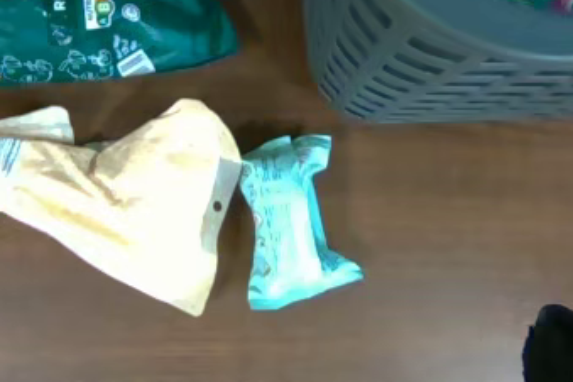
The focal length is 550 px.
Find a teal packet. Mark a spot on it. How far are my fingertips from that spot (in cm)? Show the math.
Where the fingertips would meet: at (260, 339), depth ≈ 9.5 cm
Teal packet: at (300, 269), depth ≈ 37.7 cm
Ahead = object depth − fingertip depth = 37.7 − 9.5 = 28.2 cm
Right of the fingertips ≈ 2.4 cm
Down from the fingertips ≈ 5.2 cm
Distance = √(ahead² + right² + down²) = √(28.2² + 2.4² + 5.2²) = 28.8 cm
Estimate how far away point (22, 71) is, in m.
0.39
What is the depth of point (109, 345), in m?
0.39
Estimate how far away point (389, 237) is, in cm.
42.8
